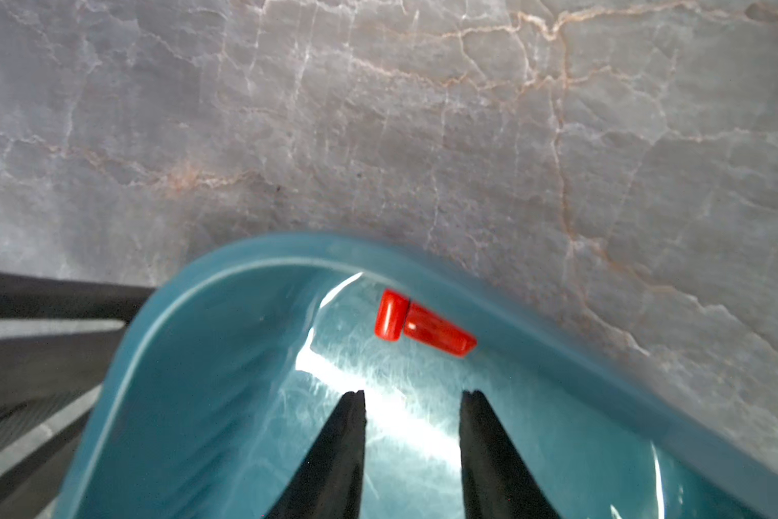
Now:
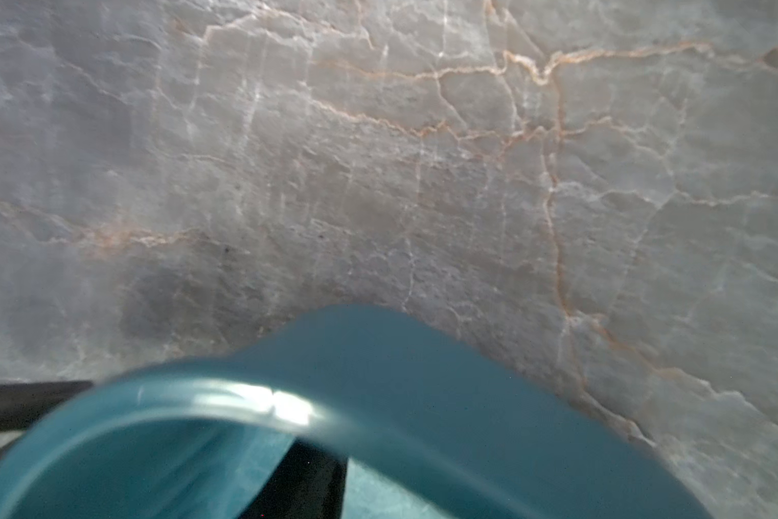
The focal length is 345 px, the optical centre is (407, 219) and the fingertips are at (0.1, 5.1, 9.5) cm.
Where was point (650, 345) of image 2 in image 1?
[645, 265]
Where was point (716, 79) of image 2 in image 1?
[703, 31]
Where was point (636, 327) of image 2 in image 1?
[631, 249]
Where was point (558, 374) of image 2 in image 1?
[563, 292]
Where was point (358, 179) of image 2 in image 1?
[392, 125]
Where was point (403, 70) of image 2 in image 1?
[431, 31]
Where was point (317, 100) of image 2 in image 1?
[357, 59]
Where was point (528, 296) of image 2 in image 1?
[537, 223]
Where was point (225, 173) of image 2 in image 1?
[279, 122]
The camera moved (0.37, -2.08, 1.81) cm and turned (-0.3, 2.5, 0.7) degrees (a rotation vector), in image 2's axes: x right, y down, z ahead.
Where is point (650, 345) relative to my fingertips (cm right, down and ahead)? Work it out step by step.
Match in image 1: (645, 265)
Lens distortion: small
Corrected for the turn = (645, 265) rotated by (0.3, -2.5, -0.7) degrees = (624, 259)
Disparity in y = 259 − 345 = -86 px
Pixels from centre = 259 − 219 = 40 px
Depth = (focal length × move down − pixels from centre × move ahead) / disparity = (345 × (-2.08) − 40 × 1.81) / (-86) = (-717.6 − 72.4) / (-86) = -790 / (-86) = 9.2 cm
Right of the camera ≈ 6.5 cm
Down from the camera ≈ 3.1 cm
From the fingertips = (right, down, depth) − fingertips = (6.5, 3.1, 9.2) − (0.1, 5.1, 9.5) = (6.4, -2.0, -0.3) cm
Would closing now pinch that exact spot? no
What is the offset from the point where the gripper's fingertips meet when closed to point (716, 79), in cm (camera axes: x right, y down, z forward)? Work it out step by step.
Match in image 1: (703, 31)
Lens distortion: small, but non-square pixels can throw off triangulation
Depth by eye ≈ 9.0 cm
Right of the camera ≈ 8.1 cm
Down from the camera ≈ -3.4 cm
From the fingertips = (right, down, depth) − fingertips = (8.1, -3.4, 9.0) − (0.1, 5.1, 9.5) = (8.0, -8.5, -0.5) cm
Would closing now pinch that exact spot? no
